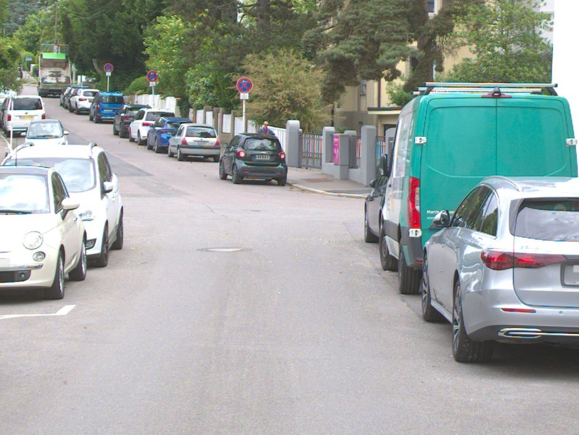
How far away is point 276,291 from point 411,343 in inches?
186

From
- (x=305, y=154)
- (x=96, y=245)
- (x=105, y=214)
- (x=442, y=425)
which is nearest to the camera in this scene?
(x=442, y=425)

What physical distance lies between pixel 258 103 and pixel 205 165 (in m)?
12.4

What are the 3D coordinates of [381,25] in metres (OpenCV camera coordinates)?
(2.68, -5.55, 46.39)

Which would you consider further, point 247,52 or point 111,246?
point 247,52

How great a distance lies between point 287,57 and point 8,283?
47234mm

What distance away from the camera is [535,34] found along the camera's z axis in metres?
44.2

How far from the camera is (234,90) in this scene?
233ft

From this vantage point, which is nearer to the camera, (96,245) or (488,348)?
(488,348)

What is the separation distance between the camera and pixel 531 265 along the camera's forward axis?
11.7 meters

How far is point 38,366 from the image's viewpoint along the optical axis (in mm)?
12605

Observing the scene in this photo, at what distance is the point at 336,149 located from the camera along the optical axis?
55683mm

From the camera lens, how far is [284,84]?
6484 centimetres

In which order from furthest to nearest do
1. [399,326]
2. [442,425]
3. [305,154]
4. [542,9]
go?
[305,154] > [542,9] > [399,326] > [442,425]

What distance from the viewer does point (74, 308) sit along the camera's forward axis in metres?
17.0

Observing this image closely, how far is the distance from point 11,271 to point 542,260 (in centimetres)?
737

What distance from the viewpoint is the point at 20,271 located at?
1727 centimetres

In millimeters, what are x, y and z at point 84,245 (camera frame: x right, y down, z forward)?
(-2430, 330, 18964)

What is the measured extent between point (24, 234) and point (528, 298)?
7554 mm

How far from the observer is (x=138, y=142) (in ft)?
238

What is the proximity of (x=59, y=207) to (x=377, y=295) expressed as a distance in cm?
380

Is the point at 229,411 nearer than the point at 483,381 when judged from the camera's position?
Yes

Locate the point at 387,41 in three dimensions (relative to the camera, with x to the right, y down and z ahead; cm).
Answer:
(287, -512, 4671)
